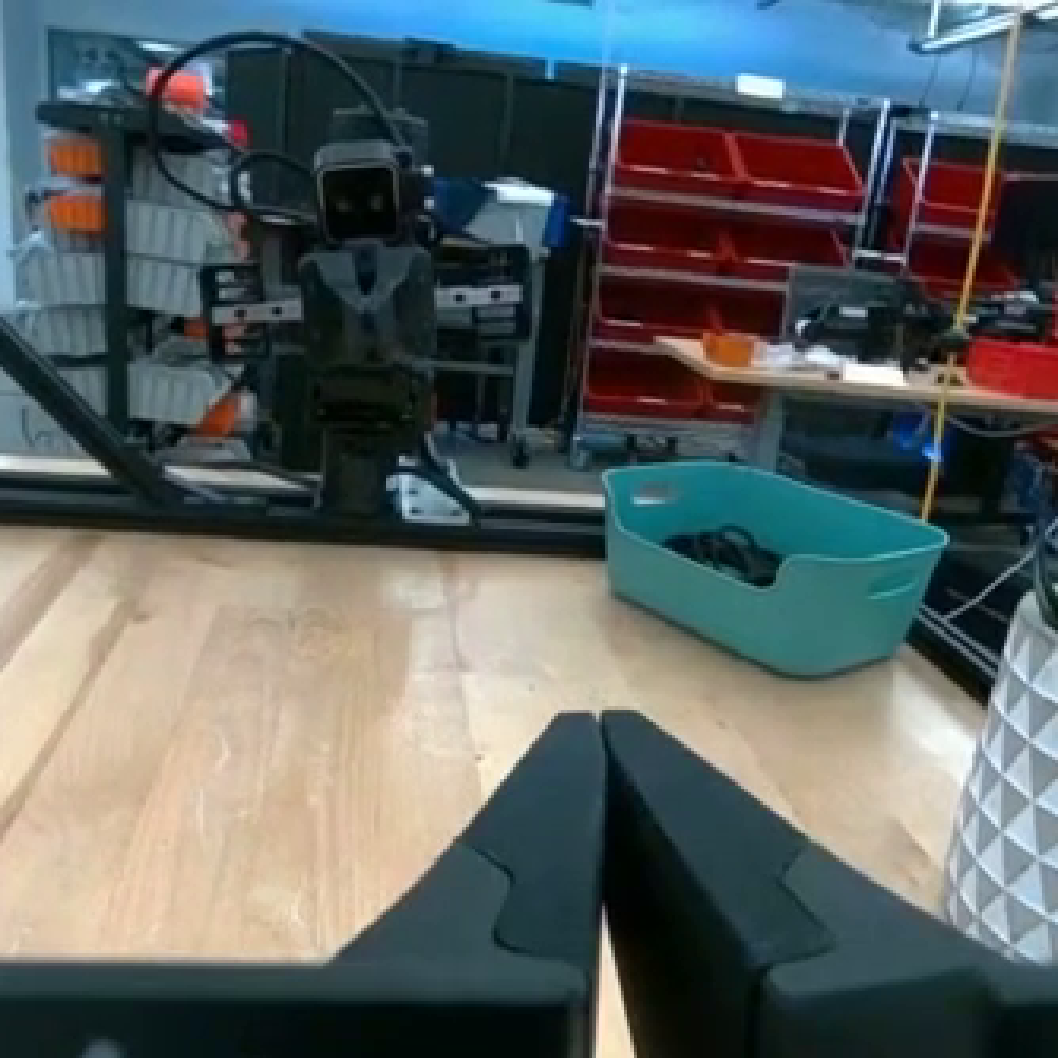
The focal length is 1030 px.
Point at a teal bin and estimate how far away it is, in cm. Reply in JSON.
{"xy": [822, 622], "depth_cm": 56.7}
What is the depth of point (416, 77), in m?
3.924
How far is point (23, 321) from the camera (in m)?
2.632
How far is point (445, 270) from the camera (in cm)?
57.3
